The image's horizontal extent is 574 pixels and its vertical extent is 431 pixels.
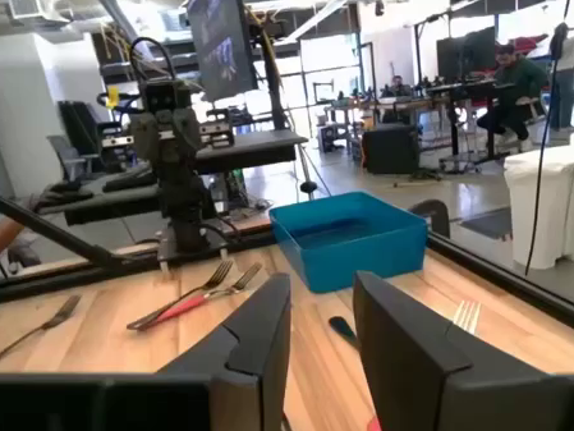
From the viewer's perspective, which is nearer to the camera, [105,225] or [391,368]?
[391,368]

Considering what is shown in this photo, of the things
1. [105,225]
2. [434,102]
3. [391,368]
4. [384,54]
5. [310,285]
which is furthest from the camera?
[384,54]

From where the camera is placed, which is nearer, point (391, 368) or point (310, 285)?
point (391, 368)

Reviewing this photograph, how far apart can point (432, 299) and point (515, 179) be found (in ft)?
6.491

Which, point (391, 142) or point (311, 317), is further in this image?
point (391, 142)

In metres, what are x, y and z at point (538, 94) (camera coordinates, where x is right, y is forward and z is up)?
(2.362, 3.852, 1.139)

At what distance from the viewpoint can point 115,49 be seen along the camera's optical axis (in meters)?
4.973

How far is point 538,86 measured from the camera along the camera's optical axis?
12.593 feet

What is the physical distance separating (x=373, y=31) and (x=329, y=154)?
60.29 inches

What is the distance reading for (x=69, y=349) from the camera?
50.8 centimetres

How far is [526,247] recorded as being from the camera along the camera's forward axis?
7.317 ft

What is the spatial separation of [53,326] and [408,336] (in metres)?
0.630

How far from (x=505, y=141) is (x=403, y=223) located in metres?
4.533

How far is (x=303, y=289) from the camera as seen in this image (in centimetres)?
57.8

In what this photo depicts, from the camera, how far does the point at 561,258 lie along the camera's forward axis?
226.5 centimetres

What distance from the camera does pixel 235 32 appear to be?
43.67 inches

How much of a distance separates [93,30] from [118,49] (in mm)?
329

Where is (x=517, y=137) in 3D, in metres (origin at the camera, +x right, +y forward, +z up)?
(2.408, 4.305, 0.815)

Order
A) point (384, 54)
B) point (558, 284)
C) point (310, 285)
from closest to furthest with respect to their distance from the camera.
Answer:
point (310, 285), point (558, 284), point (384, 54)

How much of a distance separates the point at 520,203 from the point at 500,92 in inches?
86.87

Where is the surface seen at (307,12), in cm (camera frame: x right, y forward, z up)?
(24.2, 488.1, 240.3)

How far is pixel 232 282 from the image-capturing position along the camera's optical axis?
0.635 meters

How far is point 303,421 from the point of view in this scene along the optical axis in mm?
341
